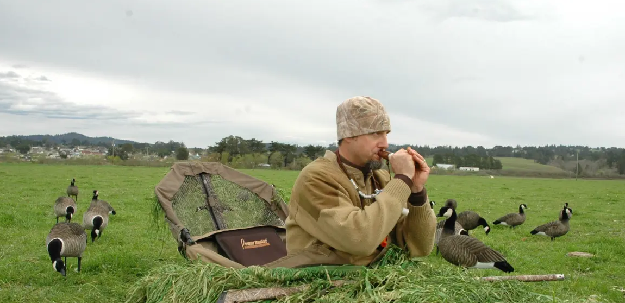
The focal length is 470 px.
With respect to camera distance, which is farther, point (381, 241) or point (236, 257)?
point (236, 257)

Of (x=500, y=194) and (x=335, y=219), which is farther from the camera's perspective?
(x=500, y=194)

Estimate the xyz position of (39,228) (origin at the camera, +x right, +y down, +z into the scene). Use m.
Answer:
(-6.92, 1.96, 11.95)

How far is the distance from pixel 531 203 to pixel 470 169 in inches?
1958

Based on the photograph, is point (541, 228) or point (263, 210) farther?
point (541, 228)

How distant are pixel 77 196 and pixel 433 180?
31.9 meters

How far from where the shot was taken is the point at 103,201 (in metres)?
12.8

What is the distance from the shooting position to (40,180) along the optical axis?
26589mm

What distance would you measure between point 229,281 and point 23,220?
11.0 m

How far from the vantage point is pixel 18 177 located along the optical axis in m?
28.0

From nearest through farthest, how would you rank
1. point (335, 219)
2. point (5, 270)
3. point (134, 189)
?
point (335, 219) < point (5, 270) < point (134, 189)

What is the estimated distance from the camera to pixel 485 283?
11.8 ft

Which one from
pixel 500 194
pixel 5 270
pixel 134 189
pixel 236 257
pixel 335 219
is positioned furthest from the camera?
pixel 500 194

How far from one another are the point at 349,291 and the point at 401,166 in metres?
1.00

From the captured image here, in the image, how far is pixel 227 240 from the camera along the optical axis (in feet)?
21.4

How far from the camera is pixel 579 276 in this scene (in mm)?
8391

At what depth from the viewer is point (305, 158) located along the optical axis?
25.7 m

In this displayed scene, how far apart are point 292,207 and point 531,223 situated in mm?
14031

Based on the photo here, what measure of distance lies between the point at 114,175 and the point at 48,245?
92.7ft

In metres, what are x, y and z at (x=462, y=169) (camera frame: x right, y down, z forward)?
(22.57, 2.66, 70.68)

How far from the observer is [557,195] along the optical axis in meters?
27.4

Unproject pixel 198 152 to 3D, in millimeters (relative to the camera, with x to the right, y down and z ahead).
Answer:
(-8116, 98, 33392)

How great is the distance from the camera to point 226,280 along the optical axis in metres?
3.99
